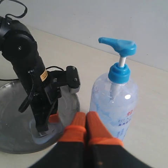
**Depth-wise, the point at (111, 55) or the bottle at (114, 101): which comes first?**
bottle at (114, 101)

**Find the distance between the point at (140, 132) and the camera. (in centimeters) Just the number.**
45.5

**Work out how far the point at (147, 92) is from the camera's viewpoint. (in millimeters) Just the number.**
566

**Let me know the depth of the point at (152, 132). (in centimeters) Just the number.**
45.7

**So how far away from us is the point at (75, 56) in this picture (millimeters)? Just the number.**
702

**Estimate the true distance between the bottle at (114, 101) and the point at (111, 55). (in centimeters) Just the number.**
45.5

